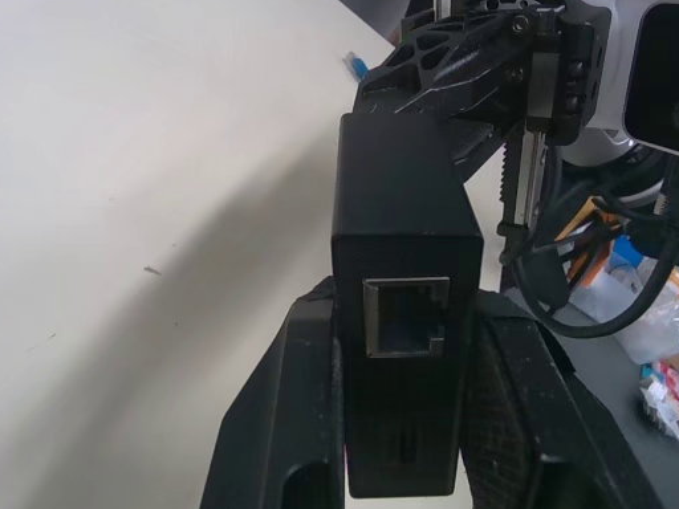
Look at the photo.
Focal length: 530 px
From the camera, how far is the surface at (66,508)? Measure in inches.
About 5.5 in
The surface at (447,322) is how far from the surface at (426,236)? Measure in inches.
About 0.5 in
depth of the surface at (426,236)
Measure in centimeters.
About 6.8 cm
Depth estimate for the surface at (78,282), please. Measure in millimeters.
About 185 mm
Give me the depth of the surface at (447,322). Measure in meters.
About 0.072 m
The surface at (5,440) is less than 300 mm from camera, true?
Yes
